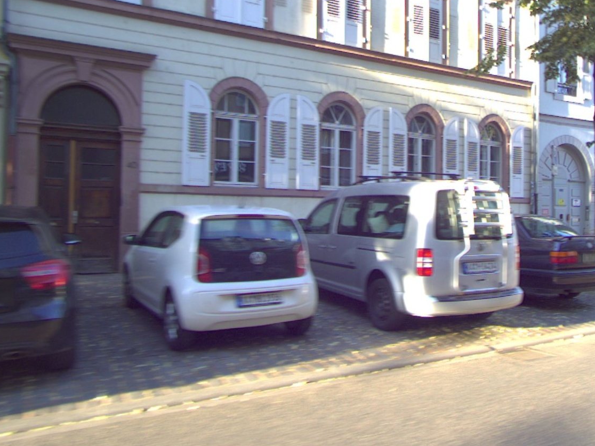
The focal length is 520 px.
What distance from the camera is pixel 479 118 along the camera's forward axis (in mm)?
15087

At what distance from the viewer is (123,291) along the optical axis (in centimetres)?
767

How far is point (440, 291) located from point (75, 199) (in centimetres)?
800

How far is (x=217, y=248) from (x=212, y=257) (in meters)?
0.11

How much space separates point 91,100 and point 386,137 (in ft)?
23.0

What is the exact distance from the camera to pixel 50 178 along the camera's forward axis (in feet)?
35.4

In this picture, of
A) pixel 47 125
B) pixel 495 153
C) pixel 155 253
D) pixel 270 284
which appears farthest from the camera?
pixel 495 153

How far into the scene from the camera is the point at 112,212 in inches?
446

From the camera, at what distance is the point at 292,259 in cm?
601

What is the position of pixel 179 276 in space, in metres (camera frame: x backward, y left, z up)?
(-5.48, 1.17, -0.51)

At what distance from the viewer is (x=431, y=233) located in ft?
19.6

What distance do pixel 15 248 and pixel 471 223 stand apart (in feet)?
14.7

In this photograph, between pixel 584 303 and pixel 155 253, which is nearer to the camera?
pixel 155 253

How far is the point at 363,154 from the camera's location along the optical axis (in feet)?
43.9

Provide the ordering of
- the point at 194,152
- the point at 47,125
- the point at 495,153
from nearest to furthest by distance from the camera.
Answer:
the point at 47,125
the point at 194,152
the point at 495,153

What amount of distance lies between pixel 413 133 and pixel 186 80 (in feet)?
20.8

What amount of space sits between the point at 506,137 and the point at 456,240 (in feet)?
36.1

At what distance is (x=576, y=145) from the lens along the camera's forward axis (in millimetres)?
16934

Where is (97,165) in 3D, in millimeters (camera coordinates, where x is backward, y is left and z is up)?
(-11136, 4007, 1135)

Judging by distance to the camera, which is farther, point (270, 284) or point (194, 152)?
point (194, 152)

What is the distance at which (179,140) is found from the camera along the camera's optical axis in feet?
37.8

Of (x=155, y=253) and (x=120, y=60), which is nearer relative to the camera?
(x=155, y=253)

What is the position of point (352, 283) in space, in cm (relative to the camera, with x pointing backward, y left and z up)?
(-717, -76, -79)
